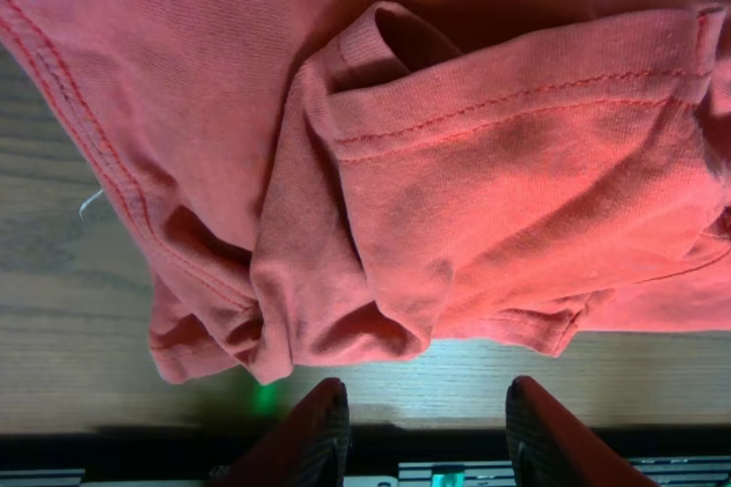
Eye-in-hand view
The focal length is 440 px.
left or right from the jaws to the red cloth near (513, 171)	right
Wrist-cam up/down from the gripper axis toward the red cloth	up
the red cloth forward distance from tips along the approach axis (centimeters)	6.2
